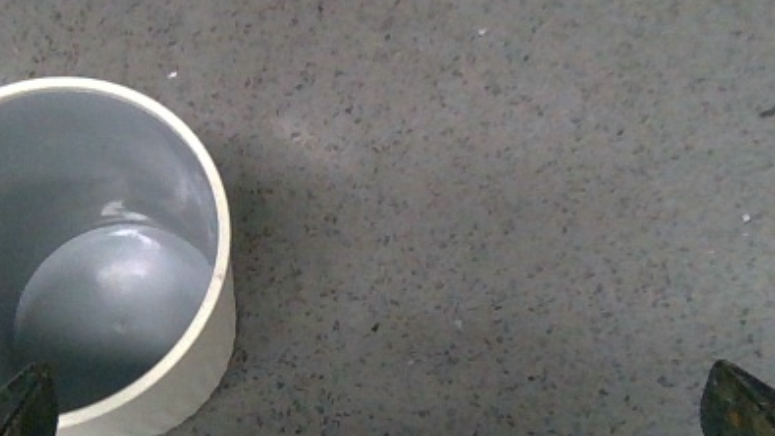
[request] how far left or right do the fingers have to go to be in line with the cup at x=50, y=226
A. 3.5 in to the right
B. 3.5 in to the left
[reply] B. 3.5 in to the left
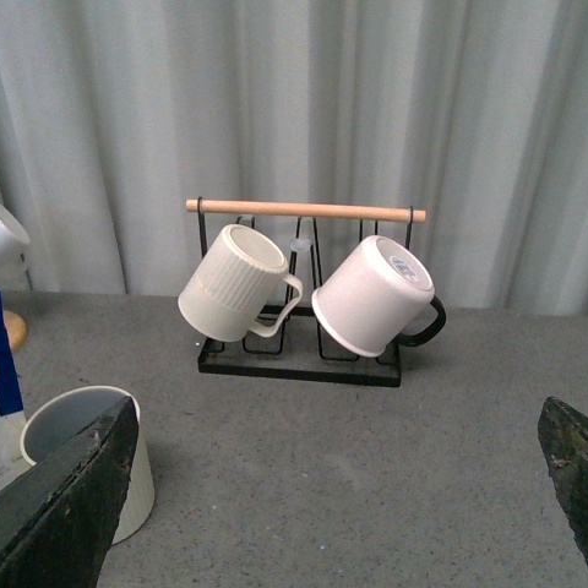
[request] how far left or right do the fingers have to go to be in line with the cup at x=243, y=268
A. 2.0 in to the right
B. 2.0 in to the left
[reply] B. 2.0 in to the left
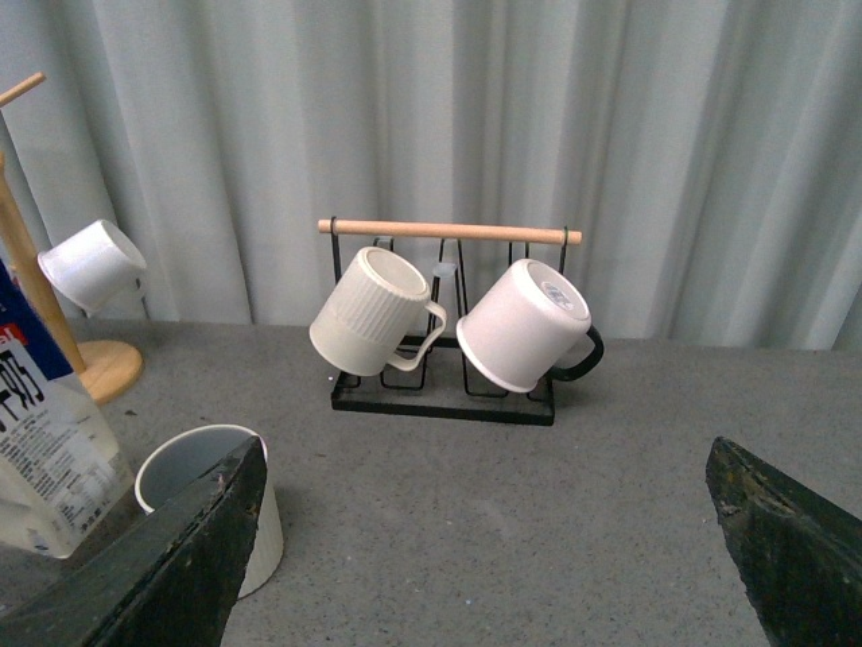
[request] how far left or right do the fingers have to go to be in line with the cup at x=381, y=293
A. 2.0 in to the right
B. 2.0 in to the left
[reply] B. 2.0 in to the left
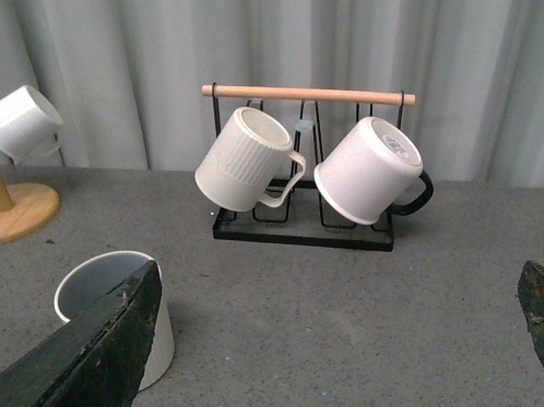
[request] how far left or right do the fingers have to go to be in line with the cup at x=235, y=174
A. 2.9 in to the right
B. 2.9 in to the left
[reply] B. 2.9 in to the left
